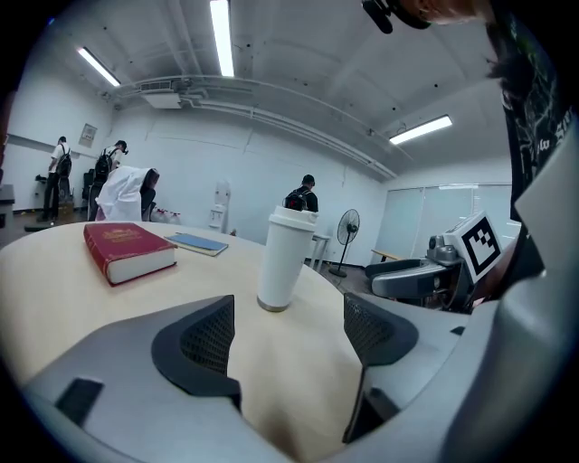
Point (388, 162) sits 3.2 m from the camera.
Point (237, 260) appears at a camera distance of 0.4 m.
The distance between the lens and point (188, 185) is 2.5 m.
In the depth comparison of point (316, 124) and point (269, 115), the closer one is point (269, 115).
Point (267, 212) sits 3.0 m from the camera.
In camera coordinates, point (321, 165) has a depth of 3.2 m.
